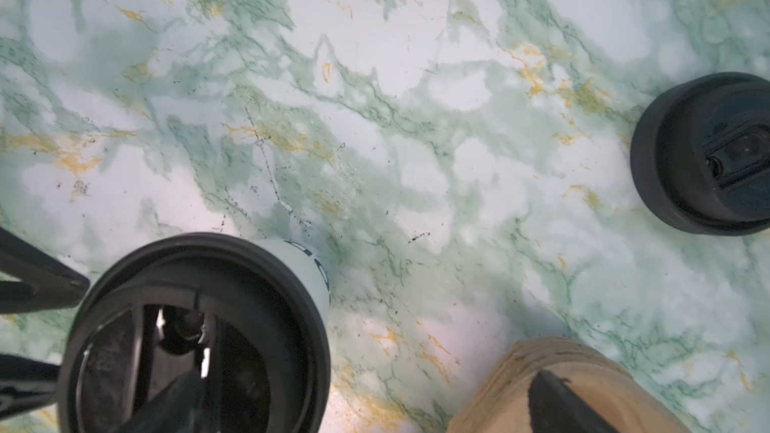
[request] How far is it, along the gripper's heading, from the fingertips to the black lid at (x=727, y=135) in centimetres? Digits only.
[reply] 12.4
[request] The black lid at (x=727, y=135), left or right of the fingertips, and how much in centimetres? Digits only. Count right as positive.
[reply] 20.8
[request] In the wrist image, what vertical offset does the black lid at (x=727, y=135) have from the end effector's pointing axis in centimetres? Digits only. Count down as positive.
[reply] -3.3
